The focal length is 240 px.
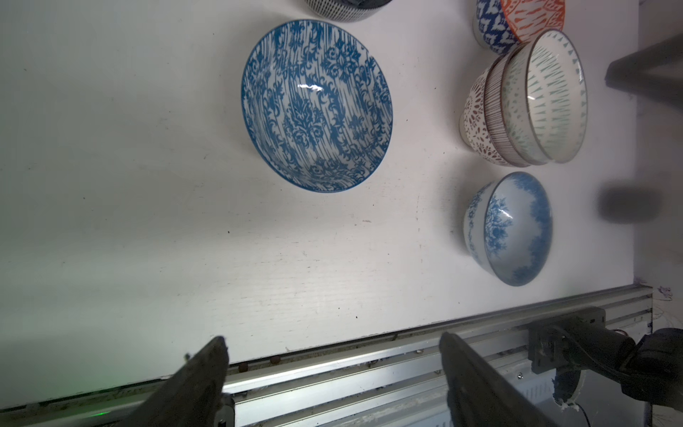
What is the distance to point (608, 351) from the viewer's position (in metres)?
0.329

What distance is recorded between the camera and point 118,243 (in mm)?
179

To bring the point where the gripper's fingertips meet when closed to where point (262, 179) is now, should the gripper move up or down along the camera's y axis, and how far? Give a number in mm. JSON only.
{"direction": "up", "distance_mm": 77}

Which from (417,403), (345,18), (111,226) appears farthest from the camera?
(417,403)

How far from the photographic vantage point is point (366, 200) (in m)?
0.255

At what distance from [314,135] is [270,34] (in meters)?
0.081

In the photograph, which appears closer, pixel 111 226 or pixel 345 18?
pixel 111 226

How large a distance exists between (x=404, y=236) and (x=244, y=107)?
20.3cm

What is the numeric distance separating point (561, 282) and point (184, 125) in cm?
55.3

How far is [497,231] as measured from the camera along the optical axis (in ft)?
1.028

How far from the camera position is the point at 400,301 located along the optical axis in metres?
0.274

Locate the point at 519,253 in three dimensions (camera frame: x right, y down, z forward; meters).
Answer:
(0.229, 0.050, 0.301)

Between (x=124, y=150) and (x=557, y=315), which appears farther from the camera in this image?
(x=557, y=315)

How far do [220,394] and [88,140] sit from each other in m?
0.194

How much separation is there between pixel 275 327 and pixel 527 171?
392 millimetres

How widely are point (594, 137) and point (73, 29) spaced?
685mm

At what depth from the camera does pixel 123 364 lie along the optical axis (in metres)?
0.181

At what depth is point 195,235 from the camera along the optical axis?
197mm

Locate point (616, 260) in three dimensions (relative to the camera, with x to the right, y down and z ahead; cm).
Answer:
(53.3, 8.8, 45.5)

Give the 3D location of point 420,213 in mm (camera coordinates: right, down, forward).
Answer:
(98, 3, 282)

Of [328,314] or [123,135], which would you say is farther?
[328,314]

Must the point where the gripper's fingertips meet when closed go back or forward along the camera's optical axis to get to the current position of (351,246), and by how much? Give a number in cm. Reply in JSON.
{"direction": "forward", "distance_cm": 15.4}

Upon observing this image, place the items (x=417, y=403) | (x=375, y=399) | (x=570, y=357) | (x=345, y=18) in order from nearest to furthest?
(x=345, y=18), (x=375, y=399), (x=417, y=403), (x=570, y=357)

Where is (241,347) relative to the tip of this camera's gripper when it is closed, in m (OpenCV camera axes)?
(-0.086, 0.063, 0.116)

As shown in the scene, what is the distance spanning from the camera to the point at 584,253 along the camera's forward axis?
16.27 inches

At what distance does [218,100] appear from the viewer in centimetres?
20.1

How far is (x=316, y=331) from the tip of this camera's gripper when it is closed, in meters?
0.157
